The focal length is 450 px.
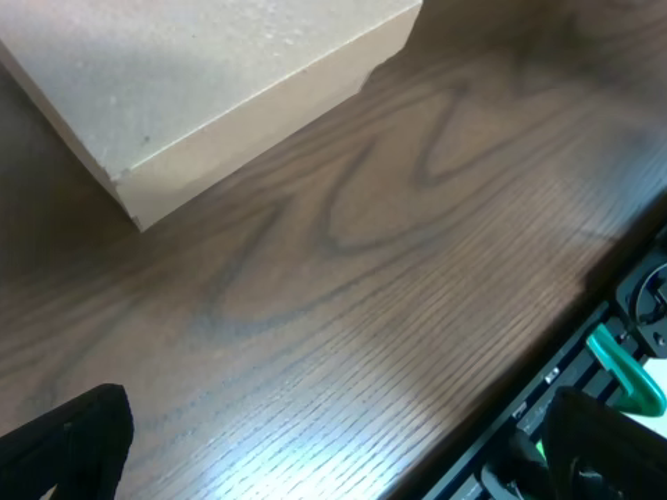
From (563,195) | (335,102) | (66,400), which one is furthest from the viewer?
(563,195)

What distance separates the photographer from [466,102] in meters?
0.376

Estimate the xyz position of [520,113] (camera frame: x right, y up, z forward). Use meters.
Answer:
(0.162, 0.119, 0.390)

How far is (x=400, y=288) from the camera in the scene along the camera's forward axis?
32.5 cm

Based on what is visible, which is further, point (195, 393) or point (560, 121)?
point (560, 121)

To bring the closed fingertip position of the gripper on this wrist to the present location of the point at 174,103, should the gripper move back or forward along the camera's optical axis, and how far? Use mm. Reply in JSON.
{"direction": "forward", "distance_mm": 105}

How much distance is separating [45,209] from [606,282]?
0.418m

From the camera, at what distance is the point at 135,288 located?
27.7 cm

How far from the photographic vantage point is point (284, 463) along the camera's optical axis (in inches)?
10.97

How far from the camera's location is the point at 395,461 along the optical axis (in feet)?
0.975

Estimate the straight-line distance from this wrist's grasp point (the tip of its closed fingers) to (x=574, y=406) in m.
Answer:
0.048

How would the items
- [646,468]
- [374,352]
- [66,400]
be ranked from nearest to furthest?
[646,468] → [66,400] → [374,352]

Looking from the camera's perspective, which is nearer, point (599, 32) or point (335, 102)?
point (335, 102)

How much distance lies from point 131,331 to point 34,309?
0.180 ft

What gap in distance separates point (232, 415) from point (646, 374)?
29.1cm

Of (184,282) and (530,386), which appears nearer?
(184,282)

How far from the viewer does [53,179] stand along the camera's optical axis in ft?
0.908

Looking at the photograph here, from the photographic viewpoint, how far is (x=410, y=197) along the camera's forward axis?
34.3 cm

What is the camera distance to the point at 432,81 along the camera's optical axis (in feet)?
1.221

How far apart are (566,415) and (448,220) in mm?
269

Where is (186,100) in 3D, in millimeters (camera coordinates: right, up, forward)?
(-66, 67, 202)

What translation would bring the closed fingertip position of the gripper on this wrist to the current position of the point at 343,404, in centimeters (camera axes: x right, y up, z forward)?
(0.8, -6.8, 20.1)

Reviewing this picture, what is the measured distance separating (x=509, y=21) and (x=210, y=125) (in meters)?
0.336

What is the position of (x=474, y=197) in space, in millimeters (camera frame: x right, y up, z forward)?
(112, 41, 358)

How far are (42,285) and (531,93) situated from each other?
1.330 feet

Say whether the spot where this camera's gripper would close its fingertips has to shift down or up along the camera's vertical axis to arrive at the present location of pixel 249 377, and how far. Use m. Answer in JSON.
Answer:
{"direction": "down", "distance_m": 0.046}

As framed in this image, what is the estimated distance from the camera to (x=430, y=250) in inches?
13.29
